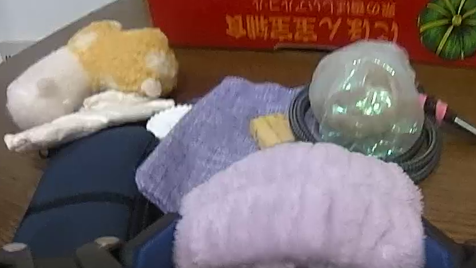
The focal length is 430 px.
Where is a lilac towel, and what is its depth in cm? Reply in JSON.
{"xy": [303, 240], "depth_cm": 10.2}
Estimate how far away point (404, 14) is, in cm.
31.8
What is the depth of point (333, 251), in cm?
10.2
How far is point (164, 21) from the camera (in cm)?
39.4
